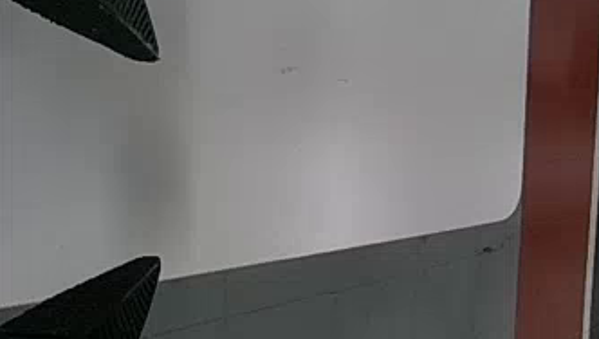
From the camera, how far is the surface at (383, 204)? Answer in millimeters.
343 millimeters
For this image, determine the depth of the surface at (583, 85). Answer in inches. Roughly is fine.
89 inches
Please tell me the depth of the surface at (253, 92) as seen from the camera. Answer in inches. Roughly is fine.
11 inches
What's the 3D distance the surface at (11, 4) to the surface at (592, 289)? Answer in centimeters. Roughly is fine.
319 centimeters
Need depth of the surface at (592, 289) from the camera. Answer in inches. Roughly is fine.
98 inches
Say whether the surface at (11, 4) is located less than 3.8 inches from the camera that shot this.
nope
